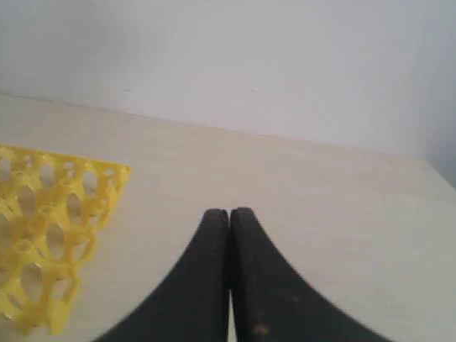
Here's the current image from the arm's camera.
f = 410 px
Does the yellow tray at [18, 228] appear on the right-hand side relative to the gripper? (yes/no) no
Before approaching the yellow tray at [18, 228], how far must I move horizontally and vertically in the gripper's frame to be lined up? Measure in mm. The gripper should go 175 mm left and 136 mm down.
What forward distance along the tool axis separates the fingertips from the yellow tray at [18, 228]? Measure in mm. 207 mm ahead.
